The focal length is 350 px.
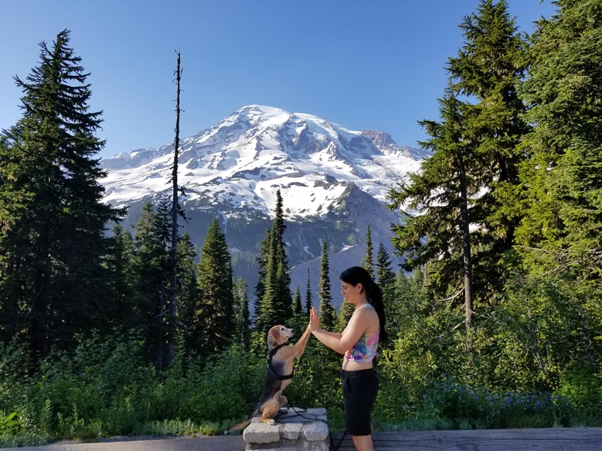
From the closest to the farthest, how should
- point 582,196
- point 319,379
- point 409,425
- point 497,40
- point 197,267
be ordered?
1. point 409,425
2. point 582,196
3. point 319,379
4. point 497,40
5. point 197,267

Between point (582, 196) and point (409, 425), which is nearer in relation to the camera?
point (409, 425)

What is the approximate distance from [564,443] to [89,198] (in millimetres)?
21677

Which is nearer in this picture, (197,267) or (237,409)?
(237,409)

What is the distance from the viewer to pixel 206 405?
21.1 ft

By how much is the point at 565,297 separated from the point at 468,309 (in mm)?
4906

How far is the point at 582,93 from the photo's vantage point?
1005cm

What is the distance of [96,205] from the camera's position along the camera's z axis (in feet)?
64.0

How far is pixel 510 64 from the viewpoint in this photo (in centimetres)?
1628

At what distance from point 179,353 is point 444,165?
12.5m

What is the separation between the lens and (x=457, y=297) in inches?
624

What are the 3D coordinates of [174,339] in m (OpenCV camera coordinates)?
(-8.11, 7.30, 22.62)

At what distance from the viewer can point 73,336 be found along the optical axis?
17.6 metres

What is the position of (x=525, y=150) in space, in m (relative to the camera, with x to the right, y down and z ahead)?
(8.91, -2.97, 13.98)

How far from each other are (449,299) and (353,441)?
42.7ft

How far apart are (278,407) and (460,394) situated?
3.75 meters

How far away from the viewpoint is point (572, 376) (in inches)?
283

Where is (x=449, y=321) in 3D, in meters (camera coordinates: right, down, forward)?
(5.04, 3.25, 11.98)

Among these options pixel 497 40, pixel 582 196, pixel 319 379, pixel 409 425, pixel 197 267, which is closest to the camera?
pixel 409 425

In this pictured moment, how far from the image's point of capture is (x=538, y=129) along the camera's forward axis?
11.0 metres

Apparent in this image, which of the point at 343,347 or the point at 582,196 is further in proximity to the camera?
the point at 582,196

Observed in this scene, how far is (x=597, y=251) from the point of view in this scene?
10.3 metres

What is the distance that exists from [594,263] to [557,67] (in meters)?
5.97
